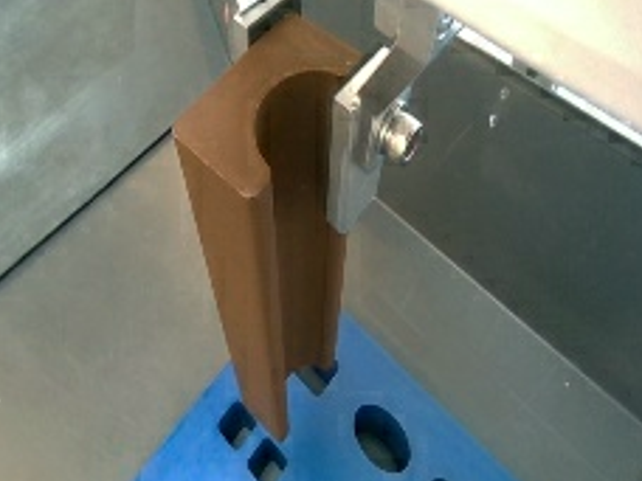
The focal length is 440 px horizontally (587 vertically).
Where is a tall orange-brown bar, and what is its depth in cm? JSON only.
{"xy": [254, 150], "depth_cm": 11.1}
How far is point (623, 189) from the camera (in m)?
0.310
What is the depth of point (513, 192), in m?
0.371
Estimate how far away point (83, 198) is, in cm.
49.7
